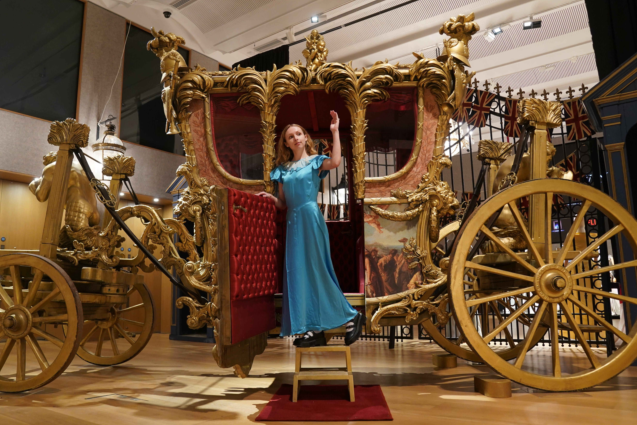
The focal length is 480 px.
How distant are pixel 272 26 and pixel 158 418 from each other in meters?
7.40

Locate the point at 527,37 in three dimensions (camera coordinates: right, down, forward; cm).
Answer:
(381, -321, 890)

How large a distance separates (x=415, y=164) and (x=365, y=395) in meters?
1.45

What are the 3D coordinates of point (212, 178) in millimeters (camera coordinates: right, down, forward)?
(-722, -233, 3225)

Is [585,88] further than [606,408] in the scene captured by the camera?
Yes

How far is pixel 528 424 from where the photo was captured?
2030 mm

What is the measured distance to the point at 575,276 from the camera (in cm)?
261

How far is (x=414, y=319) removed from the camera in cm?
299

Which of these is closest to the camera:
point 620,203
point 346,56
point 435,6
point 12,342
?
point 12,342

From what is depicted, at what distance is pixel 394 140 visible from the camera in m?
3.26

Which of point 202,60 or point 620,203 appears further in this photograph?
point 202,60

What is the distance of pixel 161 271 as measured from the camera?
3310 mm

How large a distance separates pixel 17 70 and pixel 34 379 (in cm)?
539

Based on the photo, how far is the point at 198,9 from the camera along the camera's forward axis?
804 centimetres

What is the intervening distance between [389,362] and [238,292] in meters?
2.04

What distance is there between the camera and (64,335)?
4.91 meters

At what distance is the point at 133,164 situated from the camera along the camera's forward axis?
4115mm

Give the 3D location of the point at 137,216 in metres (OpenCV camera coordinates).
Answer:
(-1.34, 0.03, 3.50)

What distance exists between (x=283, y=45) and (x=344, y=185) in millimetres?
5253

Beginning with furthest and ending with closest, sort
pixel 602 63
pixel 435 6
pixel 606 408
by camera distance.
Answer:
pixel 435 6, pixel 602 63, pixel 606 408

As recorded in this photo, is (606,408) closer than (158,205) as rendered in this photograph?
Yes

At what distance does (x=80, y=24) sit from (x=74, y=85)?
1.03m

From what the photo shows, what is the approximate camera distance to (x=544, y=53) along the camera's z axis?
9311 millimetres
